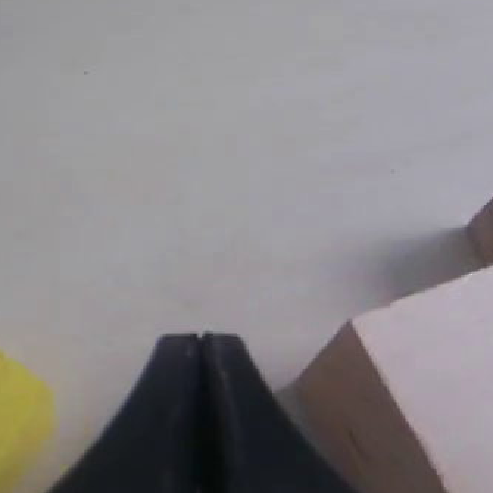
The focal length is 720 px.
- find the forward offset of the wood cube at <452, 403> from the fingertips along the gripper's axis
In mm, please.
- The wood cube at <452, 403> is 118mm ahead.
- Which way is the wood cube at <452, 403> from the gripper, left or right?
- The answer is right.
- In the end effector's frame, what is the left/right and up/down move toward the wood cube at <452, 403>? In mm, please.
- Move 89mm right and 90mm down.
